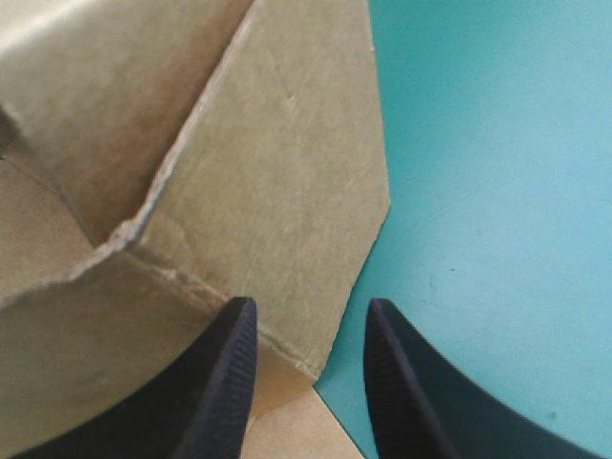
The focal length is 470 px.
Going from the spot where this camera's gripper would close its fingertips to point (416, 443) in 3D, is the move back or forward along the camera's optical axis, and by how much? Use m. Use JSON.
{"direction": "back", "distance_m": 0.048}

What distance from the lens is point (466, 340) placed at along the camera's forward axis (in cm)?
23.2

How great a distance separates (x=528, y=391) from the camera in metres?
0.22

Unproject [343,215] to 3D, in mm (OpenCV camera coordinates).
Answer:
(16, 4, 200)

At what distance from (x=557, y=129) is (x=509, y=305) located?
0.323 feet

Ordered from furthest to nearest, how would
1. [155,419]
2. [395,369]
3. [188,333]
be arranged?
[188,333] > [395,369] > [155,419]

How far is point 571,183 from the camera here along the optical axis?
0.24 m

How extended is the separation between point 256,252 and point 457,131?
172 millimetres

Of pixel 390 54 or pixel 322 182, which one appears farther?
pixel 390 54

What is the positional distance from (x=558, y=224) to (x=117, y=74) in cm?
22.4

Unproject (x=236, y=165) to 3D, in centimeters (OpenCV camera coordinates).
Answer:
(-1.7, -1.0, 11.8)

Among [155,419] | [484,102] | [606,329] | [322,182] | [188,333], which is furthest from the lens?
[484,102]

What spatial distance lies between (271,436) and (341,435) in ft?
0.12

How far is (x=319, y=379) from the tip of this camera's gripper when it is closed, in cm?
13.4

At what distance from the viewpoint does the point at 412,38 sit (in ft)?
0.97

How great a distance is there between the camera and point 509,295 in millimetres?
234

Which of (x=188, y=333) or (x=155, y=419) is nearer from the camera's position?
(x=155, y=419)

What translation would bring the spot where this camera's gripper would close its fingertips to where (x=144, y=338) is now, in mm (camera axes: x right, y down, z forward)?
(-44, 3, 5)

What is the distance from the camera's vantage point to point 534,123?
0.26 m

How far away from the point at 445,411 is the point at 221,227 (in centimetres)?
6.9

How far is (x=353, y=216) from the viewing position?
212mm

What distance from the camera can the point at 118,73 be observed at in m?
0.09

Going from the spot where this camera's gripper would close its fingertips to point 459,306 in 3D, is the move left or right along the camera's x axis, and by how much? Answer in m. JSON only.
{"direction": "right", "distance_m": 0.076}

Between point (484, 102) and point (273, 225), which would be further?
point (484, 102)

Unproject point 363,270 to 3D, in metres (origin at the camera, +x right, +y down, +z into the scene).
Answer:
(0.032, 0.034, 0.256)

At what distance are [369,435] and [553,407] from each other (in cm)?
8.4

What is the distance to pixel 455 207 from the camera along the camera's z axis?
255 millimetres
